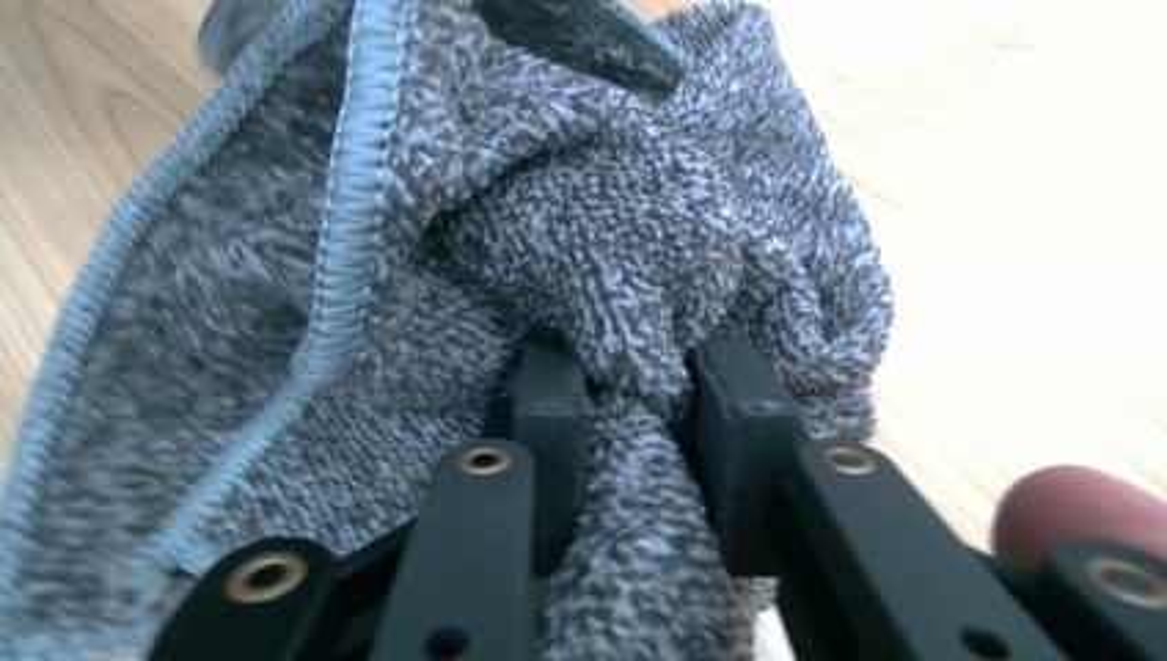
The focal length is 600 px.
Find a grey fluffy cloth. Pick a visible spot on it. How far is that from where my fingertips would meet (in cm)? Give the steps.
Where the fingertips would meet: pixel (629, 365), depth ≈ 11.2 cm
Grey fluffy cloth: pixel (419, 196), depth ≈ 8.1 cm
Forward = object depth − fingertip depth = 8.1 − 11.2 = -3.1 cm
Right of the fingertips ≈ -3.1 cm
Down from the fingertips ≈ -2.5 cm
Total distance = √(forward² + right² + down²) = √((-3.1)² + (-3.1)² + (-2.5)²) = 5.0 cm
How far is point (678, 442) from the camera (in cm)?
8.4
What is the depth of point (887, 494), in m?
0.065
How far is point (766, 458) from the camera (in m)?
0.073
